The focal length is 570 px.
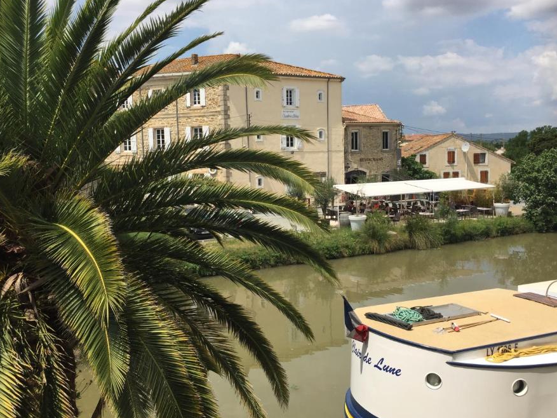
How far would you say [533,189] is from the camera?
28.1 meters

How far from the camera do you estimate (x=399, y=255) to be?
75.6 feet

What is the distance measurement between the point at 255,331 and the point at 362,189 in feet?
65.6

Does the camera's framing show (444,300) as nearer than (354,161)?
Yes

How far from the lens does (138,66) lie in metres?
5.26

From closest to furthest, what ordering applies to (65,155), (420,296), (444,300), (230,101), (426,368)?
(65,155) < (426,368) < (444,300) < (420,296) < (230,101)

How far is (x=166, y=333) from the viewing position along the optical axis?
168 inches

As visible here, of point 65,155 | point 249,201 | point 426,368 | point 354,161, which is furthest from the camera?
point 354,161

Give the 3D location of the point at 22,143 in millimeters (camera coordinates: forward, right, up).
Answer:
(4830, -2201, 565)

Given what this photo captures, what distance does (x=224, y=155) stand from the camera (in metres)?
5.79

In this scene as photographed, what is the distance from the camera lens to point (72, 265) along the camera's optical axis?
3.86 metres

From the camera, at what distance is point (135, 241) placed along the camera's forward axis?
17.9 feet

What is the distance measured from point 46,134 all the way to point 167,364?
90.8 inches

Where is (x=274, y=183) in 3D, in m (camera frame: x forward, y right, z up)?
(32.47, -0.26, 1.44)

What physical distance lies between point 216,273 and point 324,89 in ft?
96.1

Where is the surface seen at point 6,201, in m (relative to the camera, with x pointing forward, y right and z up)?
(4.46, -2.16, 0.06)

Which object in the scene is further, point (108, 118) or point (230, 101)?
point (230, 101)

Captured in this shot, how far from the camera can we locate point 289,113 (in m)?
33.2

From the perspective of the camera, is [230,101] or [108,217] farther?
[230,101]

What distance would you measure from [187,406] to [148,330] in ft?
2.08

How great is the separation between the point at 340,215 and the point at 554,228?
37.5 feet

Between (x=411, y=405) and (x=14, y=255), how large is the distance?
5.21 meters

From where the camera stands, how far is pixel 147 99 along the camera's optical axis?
537 cm
